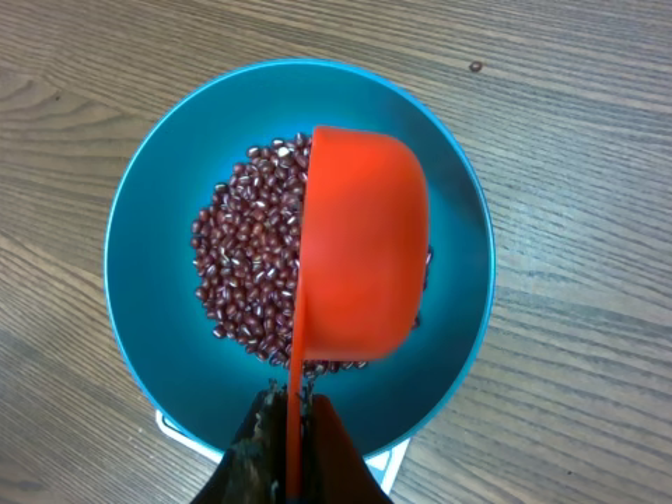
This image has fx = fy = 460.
farthest of the spot at pixel 129,473 and the red scoop at 363,245:
the spot at pixel 129,473
the spot at pixel 56,279 minus the spot at pixel 367,79 depth:
0.152 m
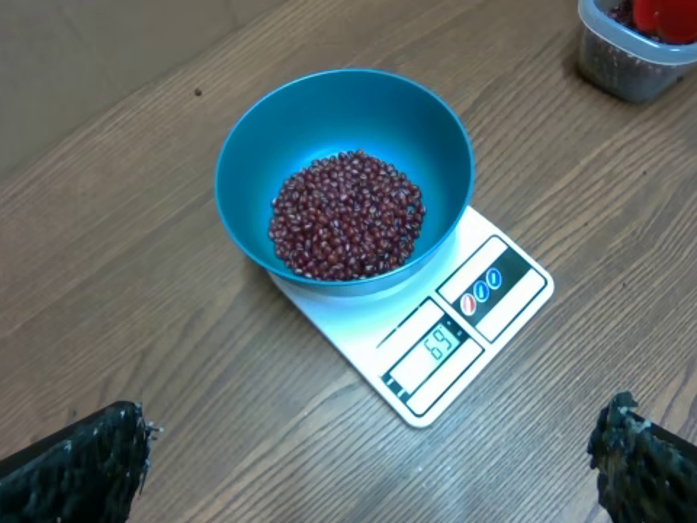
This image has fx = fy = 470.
farthest of the spot at pixel 71,73 and the blue bowl at 246,160:
the spot at pixel 71,73
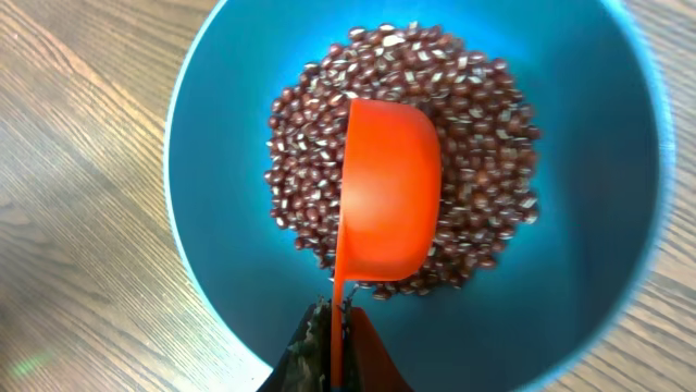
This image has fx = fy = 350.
farthest of the scoop at 390,196 and the spot at pixel 200,355:
the spot at pixel 200,355
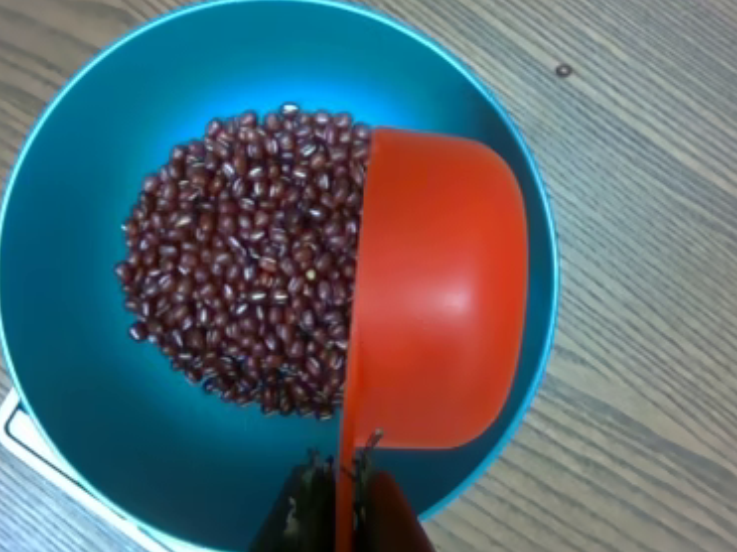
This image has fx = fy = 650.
farthest of the beans at 245,249 and the red scoop at 442,288:
the beans
